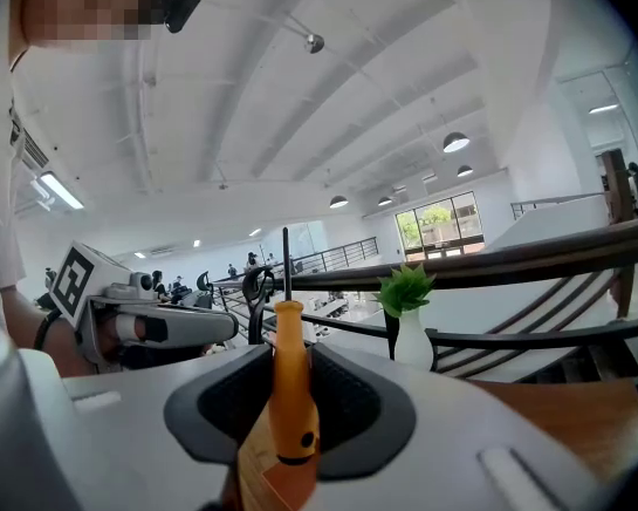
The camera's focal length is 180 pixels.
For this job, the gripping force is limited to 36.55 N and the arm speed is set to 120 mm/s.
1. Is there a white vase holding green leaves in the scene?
Yes, a white vase holding green leaves is present.
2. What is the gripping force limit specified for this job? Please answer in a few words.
36.55 N
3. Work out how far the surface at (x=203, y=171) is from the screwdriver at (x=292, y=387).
~16.1 feet.
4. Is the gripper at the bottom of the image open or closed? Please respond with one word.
Closed
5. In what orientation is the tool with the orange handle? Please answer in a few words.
Upright, with its shaft pointing up
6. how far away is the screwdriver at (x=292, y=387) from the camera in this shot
~0.3 feet.
